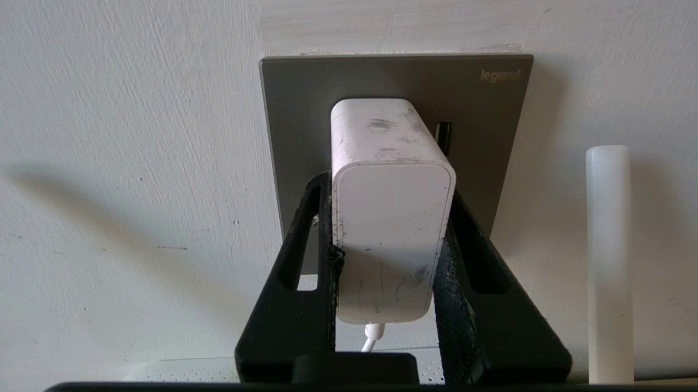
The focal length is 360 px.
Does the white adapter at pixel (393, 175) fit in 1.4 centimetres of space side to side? No.
